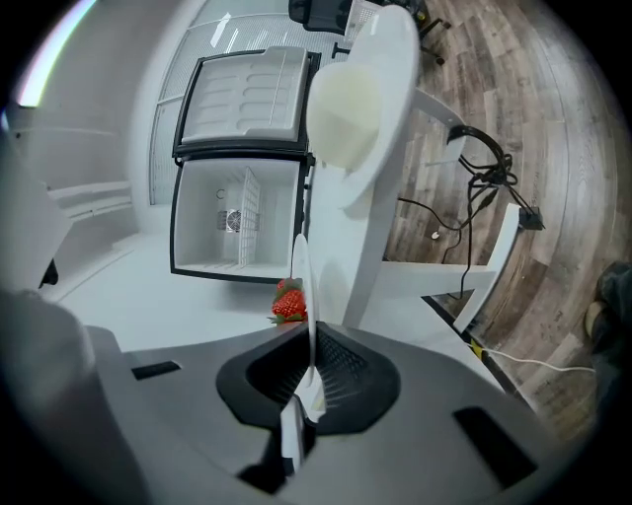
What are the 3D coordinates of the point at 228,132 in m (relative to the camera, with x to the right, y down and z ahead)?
(-0.264, -0.353, 0.342)

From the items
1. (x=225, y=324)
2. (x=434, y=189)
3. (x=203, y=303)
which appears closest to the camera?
(x=225, y=324)

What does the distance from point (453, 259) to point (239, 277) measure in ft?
3.252

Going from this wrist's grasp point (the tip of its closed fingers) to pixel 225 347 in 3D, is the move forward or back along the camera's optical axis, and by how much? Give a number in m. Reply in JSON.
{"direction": "back", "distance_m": 0.048}

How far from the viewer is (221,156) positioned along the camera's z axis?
0.393 m

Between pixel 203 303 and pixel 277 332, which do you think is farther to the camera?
pixel 203 303

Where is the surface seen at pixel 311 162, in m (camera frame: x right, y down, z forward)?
(-0.015, -0.277, 0.432)

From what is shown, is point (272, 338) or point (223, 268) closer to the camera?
point (272, 338)

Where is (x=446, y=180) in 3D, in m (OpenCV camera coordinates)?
(0.750, -0.401, 0.646)

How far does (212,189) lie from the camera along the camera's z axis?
57.7 cm

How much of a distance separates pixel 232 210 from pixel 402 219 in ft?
3.711

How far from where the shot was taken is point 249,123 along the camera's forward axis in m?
0.348

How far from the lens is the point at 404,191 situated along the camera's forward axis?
40.05 inches

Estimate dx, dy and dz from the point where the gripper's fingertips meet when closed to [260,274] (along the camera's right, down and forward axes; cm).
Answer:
(-17.2, 2.7, 34.9)

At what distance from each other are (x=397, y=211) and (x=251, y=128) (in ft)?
3.762

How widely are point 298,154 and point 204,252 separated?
1.832 ft

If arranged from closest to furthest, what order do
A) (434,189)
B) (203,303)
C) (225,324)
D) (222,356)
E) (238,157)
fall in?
(222,356), (238,157), (225,324), (203,303), (434,189)

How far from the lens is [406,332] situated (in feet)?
1.564

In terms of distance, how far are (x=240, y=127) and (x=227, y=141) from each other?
0.059m

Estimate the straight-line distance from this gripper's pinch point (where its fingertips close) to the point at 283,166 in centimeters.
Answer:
49.2

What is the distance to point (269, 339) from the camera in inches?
2.86

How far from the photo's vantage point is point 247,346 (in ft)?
0.206

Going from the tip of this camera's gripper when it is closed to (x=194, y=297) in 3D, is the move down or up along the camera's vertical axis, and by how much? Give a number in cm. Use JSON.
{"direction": "down", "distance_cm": 16.1}

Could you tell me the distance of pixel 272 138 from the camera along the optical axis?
1.207ft

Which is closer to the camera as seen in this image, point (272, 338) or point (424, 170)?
point (272, 338)

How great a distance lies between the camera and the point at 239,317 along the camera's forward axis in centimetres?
50.7

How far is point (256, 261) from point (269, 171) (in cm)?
36.9
